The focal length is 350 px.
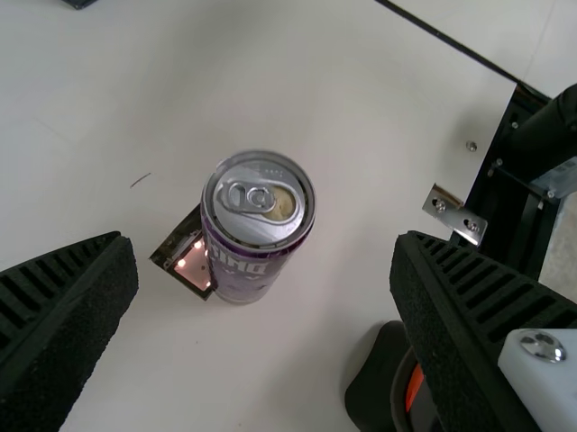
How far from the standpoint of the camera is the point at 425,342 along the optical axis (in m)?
0.09

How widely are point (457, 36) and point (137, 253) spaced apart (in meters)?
0.50

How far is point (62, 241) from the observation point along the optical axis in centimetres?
28.5

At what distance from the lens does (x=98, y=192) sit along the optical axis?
307 millimetres

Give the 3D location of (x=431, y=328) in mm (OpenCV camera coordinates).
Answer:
(35, 29, 86)

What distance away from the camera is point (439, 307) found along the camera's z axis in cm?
8.3

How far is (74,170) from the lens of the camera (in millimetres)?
310

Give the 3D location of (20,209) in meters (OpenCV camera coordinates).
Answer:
(-0.223, -0.001, 0.289)

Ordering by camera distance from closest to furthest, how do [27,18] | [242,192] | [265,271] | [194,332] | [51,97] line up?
[242,192], [265,271], [194,332], [51,97], [27,18]

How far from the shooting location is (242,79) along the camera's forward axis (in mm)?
384

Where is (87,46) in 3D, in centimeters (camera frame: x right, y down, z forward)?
(-21.0, -17.2, 36.4)

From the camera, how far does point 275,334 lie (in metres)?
0.29

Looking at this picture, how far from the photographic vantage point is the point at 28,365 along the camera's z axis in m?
0.07

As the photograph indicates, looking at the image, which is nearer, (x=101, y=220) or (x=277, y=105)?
(x=101, y=220)

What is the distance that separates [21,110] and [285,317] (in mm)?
307

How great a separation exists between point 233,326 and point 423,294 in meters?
0.22

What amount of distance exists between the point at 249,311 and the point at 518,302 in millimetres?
238

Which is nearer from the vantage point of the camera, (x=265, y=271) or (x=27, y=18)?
(x=265, y=271)

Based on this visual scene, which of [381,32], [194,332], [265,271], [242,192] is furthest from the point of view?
[381,32]

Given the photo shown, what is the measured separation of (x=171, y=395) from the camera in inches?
10.15

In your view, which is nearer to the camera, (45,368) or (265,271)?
(45,368)

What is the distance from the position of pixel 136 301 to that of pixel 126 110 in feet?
0.61

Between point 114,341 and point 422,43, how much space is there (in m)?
0.49
